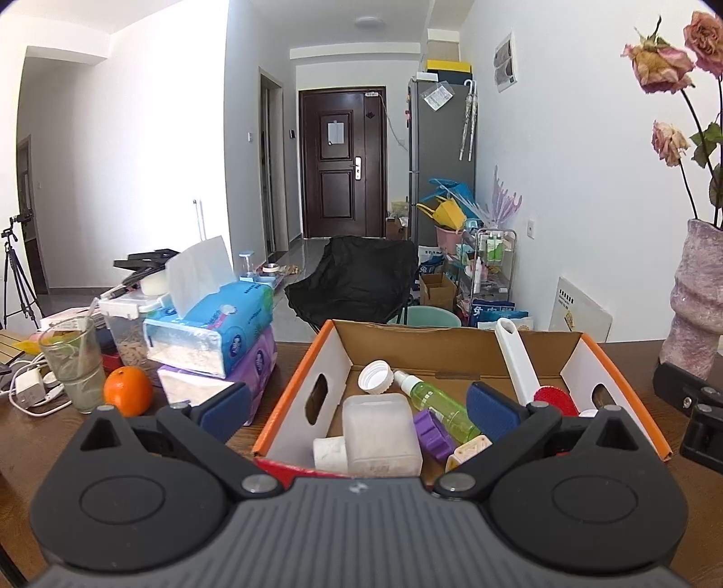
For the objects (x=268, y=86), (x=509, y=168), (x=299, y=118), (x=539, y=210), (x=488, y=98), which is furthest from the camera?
(x=299, y=118)

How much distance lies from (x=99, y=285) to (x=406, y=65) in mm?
4518

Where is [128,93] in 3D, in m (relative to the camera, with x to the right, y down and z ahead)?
(-2.041, -1.828, 2.018)

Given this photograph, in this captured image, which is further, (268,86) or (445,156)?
(268,86)

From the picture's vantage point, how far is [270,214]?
3499mm

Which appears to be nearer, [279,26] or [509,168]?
[509,168]

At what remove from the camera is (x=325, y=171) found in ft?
14.120

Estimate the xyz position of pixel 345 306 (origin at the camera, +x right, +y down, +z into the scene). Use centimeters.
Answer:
(-6.5, 2.3, 152.6)

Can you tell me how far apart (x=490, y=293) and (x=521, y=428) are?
1956 mm

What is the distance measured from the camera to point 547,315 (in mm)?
1399

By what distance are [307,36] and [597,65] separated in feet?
11.868

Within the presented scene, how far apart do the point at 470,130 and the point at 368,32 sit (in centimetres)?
198.3

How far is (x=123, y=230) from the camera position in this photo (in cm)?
250.8

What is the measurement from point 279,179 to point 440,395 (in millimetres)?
3754

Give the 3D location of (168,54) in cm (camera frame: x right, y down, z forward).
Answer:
(-158.5, -204.3, 189.5)

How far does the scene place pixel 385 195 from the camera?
4360 millimetres

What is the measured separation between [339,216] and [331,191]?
0.362 meters

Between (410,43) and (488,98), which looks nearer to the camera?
(488,98)

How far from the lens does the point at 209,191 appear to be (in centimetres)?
235.7

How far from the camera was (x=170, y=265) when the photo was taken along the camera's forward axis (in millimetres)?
277

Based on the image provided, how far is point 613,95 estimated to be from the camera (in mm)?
726

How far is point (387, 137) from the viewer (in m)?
4.078

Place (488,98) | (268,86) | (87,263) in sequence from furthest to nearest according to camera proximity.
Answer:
(268,86), (87,263), (488,98)
